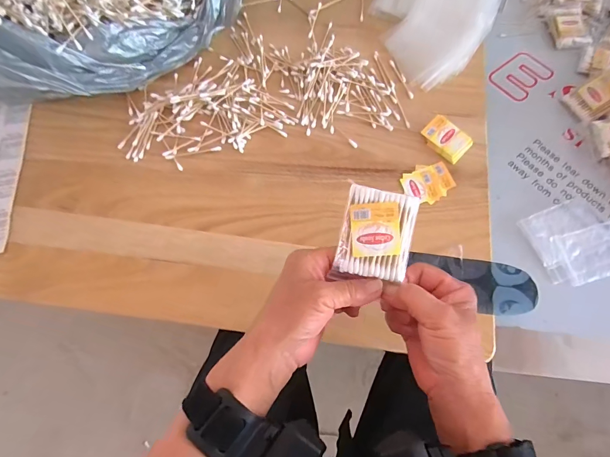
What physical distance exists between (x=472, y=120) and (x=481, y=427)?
0.375 meters

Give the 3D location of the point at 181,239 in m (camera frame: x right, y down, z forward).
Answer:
(-0.143, 0.012, 0.430)

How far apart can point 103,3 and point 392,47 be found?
0.374 metres

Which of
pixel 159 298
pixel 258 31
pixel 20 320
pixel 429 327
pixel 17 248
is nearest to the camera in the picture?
pixel 429 327

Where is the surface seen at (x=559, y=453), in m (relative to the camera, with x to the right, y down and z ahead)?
(0.568, 0.502, 0.732)

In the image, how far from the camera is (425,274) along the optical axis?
295 mm

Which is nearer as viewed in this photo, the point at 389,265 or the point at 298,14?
the point at 389,265

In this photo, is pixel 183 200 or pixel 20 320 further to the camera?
pixel 20 320

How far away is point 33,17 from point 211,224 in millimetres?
295

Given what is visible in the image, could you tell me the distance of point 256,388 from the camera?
10.17 inches

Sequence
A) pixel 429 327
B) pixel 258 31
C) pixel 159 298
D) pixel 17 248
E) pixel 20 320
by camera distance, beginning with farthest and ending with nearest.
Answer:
pixel 20 320
pixel 258 31
pixel 17 248
pixel 159 298
pixel 429 327

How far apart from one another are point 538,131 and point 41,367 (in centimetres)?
121.2

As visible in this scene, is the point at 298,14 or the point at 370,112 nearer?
the point at 370,112

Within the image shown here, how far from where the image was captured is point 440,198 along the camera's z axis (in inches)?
16.72

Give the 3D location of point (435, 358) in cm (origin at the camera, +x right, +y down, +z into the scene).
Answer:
(9.9, 9.9, 25.6)

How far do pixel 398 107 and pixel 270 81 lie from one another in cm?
18.6

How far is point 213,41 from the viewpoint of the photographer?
54.7cm

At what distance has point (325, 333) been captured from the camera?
0.464m

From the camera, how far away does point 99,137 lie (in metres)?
0.503

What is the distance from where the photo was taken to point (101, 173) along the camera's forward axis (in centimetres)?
48.3

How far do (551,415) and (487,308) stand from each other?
63.7 centimetres

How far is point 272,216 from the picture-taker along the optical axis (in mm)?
439

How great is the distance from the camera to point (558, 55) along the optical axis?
54.1cm
